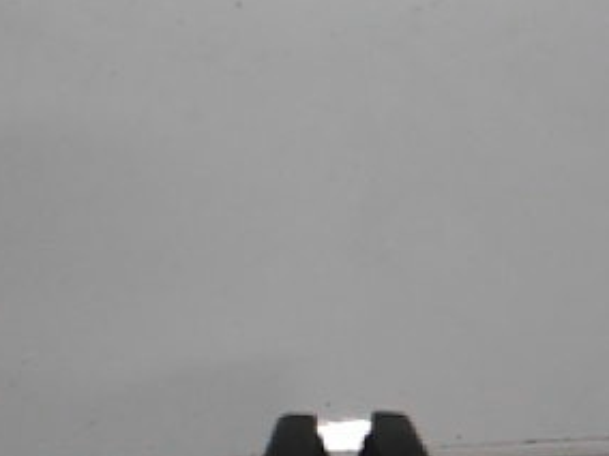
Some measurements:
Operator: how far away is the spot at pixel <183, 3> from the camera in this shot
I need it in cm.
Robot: ~17.0 cm
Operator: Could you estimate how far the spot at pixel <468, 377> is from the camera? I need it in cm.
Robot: ~17.0 cm
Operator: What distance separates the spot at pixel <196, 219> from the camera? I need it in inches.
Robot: ~6.6 in
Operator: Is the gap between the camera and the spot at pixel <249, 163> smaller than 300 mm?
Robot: Yes
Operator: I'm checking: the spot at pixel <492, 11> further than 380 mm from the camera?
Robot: No
